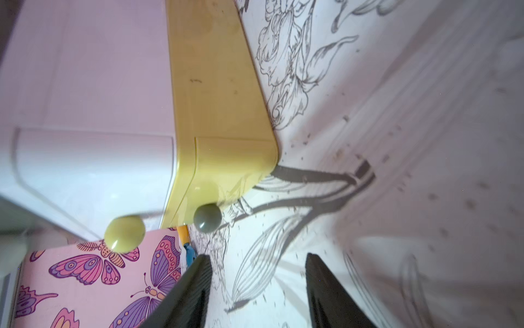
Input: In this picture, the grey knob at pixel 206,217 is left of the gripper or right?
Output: left
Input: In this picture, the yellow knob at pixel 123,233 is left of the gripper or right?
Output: left
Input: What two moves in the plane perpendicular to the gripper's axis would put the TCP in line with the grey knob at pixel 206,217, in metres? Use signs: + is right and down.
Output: -0.051, 0.038
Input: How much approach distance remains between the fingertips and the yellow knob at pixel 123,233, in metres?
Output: 0.046
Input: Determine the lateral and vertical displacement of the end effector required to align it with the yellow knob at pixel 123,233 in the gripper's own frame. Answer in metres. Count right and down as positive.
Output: -0.111, 0.028
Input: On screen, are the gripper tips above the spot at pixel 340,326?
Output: yes
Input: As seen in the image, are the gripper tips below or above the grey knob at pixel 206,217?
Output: below
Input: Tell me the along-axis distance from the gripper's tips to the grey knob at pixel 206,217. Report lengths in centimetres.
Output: 7.4
